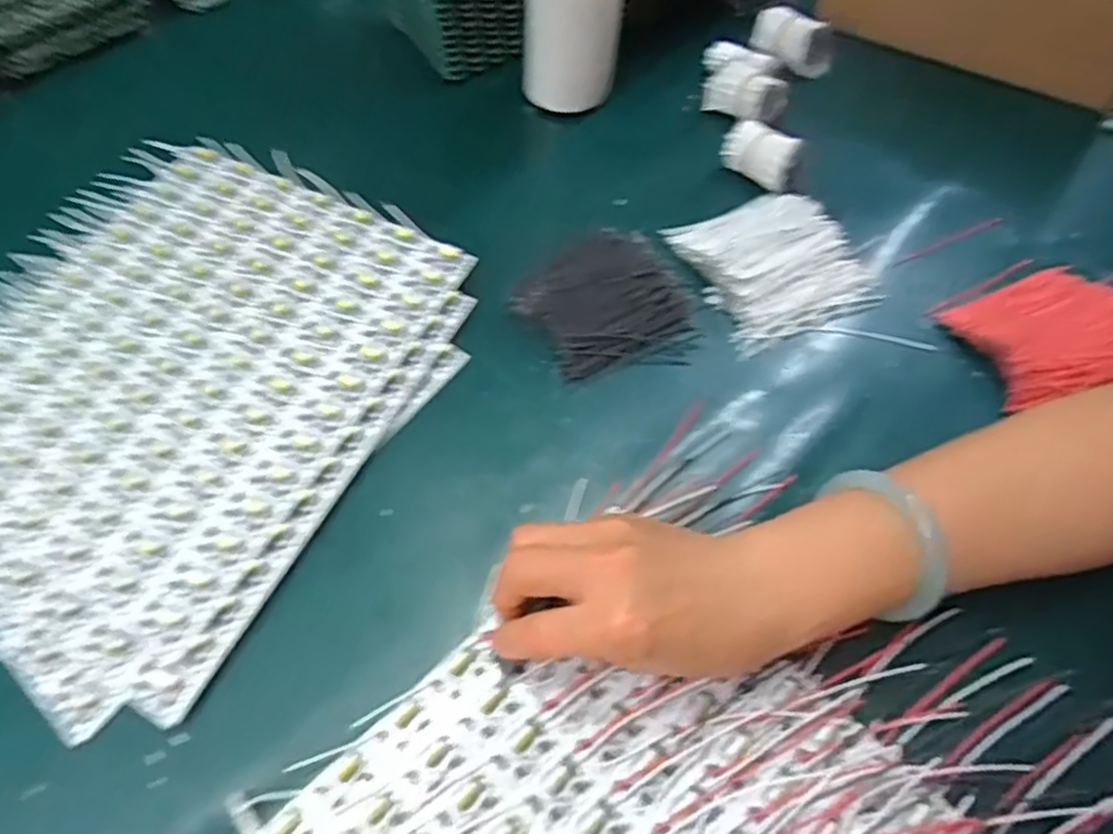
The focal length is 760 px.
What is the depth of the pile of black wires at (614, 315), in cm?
47.5
